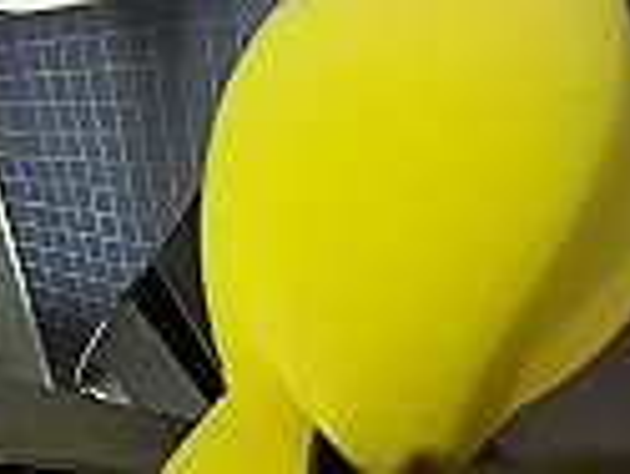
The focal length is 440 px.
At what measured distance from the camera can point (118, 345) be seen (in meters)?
0.49

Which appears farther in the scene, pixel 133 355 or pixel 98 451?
pixel 133 355

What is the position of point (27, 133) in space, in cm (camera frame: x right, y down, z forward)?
(-58.1, -20.9, 85.1)

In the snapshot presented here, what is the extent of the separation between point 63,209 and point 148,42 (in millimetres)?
427

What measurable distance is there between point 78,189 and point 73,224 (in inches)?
3.49

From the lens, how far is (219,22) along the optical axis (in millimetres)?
588

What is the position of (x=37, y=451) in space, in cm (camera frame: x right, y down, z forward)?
(-13.3, 10.3, 20.0)

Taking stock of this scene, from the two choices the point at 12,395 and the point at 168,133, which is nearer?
the point at 12,395

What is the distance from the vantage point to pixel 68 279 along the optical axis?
3.141 feet

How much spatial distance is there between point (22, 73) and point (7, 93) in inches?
2.91

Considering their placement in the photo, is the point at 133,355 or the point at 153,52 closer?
the point at 133,355

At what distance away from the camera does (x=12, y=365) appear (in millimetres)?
1046

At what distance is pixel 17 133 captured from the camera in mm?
866

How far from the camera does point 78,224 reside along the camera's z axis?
34.57 inches

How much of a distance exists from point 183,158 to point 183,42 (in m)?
0.17

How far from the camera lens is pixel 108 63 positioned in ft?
2.31

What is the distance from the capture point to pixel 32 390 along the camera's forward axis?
21.5 centimetres
